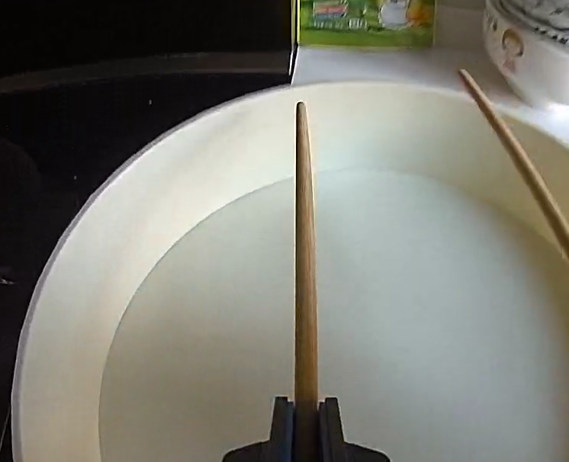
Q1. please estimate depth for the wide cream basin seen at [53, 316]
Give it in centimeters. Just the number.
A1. 16.4

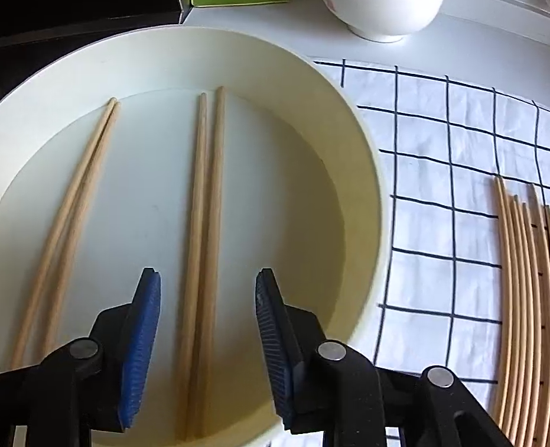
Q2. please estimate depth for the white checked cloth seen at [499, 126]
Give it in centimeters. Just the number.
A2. 26.6

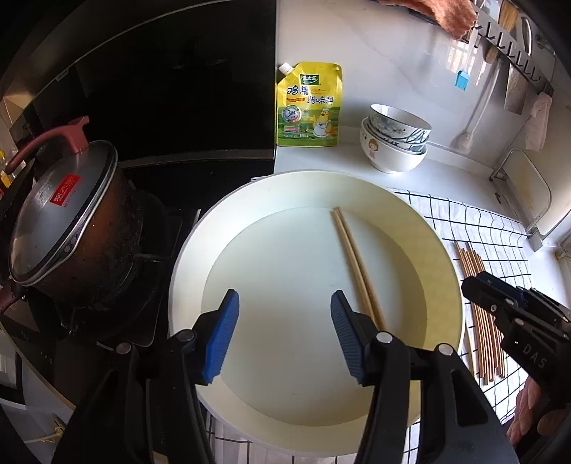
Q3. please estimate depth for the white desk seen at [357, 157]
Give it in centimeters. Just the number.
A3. 40.6

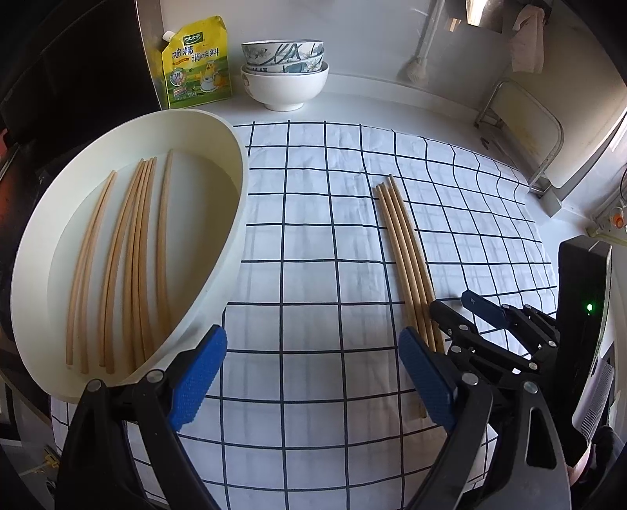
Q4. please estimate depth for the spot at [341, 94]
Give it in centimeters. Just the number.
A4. 37.5

